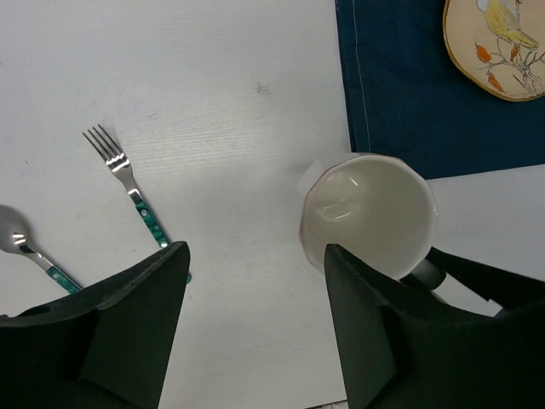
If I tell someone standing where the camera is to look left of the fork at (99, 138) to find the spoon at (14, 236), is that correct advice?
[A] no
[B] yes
[B] yes
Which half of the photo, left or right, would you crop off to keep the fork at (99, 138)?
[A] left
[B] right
[B] right
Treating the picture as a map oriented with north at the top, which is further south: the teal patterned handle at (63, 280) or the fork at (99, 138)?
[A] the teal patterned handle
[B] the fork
[A] the teal patterned handle
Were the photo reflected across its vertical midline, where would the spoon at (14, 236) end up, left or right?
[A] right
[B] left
[A] right
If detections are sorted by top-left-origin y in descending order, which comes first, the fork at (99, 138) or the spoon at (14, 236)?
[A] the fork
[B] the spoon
[B] the spoon
